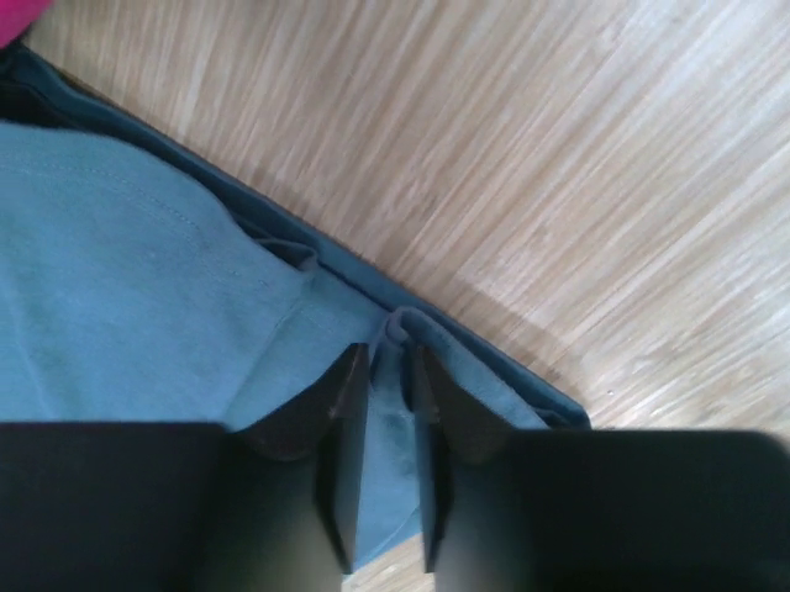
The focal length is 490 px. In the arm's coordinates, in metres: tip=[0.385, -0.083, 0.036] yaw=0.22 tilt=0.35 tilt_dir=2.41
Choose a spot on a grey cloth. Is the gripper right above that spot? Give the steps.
Grey cloth: pixel (146, 311)
Going straight down, the gripper lands at: (392, 341)
Gap right in the image ~ -0.094 m
Gap up in the image ~ -0.006 m (as if seen from straight overhead; perspective puts the point's pixel above the landing spot)
Image right, in the arm's axes = (cos(yaw), sin(yaw)) = (cos(0.22), sin(0.22)) = (0.976, 0.218)
Image up, in the arm's axes = (-sin(yaw), cos(yaw)) = (-0.218, 0.976)
Move = gap right * image right + gap up * image up = -0.094 * (0.976, 0.218) + (-0.006) * (-0.218, 0.976) = (-0.090, -0.026) m
New position = tip + move = (0.385, -0.083) + (-0.090, -0.026) = (0.295, -0.109) m
Distance to move = sqrt((-0.090)**2 + (-0.026)**2) = 0.094 m
Lined up (within 0.02 m)? 0.094 >= 0.02, so no
